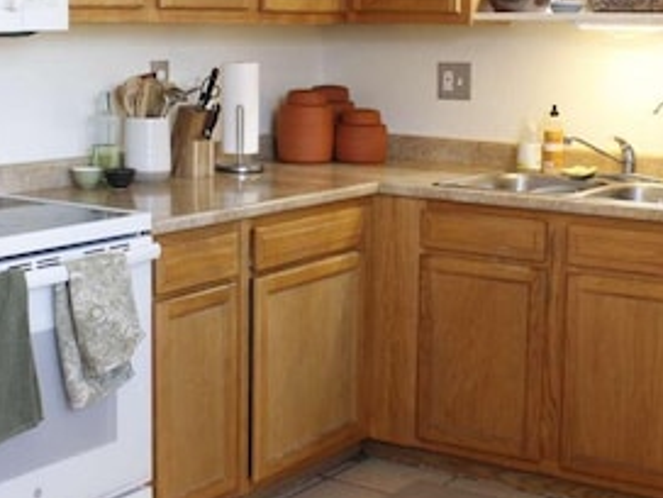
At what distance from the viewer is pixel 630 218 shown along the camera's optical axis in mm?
3631

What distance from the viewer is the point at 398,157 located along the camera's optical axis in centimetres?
470

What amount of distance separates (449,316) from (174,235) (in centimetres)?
104

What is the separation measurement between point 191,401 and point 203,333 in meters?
0.18

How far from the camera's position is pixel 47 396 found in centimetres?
291

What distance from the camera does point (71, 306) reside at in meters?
2.91

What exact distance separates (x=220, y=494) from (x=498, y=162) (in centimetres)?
156

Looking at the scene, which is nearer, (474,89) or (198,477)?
(198,477)

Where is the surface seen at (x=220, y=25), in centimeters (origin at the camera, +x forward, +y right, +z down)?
(432, -37, -74)

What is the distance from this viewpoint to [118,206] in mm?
3391

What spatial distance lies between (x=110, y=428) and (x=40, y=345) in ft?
1.07

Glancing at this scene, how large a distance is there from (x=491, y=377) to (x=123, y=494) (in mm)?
1250

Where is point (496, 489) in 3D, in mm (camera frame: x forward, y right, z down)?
(4015, 489, 712)

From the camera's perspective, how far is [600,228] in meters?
3.68

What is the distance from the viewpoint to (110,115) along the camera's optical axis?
12.9ft

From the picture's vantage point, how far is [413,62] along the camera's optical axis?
4.66 meters

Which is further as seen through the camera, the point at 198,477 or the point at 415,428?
the point at 415,428

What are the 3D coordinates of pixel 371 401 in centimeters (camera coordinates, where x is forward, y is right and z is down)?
(416, 12, 47)

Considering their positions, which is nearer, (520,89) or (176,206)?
(176,206)

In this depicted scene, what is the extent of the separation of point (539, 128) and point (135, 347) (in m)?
1.86

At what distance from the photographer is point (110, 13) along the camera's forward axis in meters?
3.52
